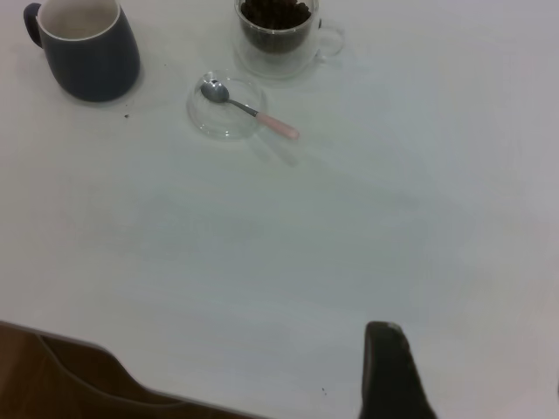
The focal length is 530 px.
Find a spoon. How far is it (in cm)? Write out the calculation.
Location: (212, 89)
Opposite edges: (202, 83), (291, 139)
Span in the image = sqrt((291 - 202)^2 + (139 - 83)^2) = 105 px
True span: about 11.6 cm
Distance = focal length * true span / span in the image = 530 * 11.6 / 105 = 58.6 cm
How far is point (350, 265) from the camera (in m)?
0.491
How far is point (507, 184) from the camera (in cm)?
53.8
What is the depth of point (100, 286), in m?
0.471
